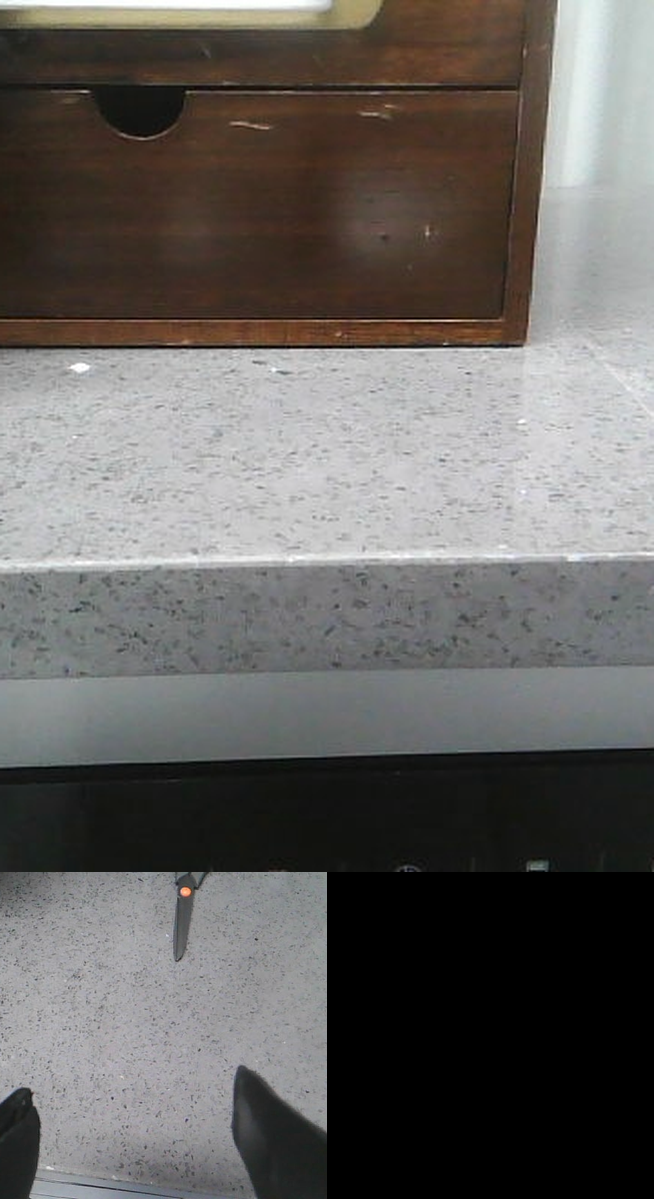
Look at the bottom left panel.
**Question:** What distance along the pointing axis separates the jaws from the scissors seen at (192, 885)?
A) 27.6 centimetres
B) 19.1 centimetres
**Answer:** A

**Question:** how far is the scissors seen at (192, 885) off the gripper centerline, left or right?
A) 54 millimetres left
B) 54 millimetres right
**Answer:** B

